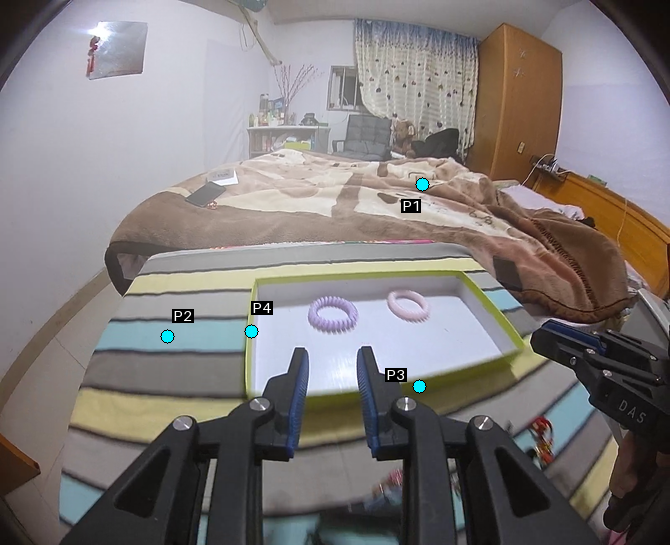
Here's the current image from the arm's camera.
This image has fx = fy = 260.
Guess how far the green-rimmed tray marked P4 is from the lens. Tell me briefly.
224 millimetres, roughly.

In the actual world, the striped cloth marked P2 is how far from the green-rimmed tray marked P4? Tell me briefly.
108 millimetres

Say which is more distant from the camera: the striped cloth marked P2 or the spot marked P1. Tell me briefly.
It would be the spot marked P1.

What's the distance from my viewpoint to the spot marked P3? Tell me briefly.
Maybe 196 millimetres.

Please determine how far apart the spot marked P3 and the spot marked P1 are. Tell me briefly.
About 1076 millimetres apart.

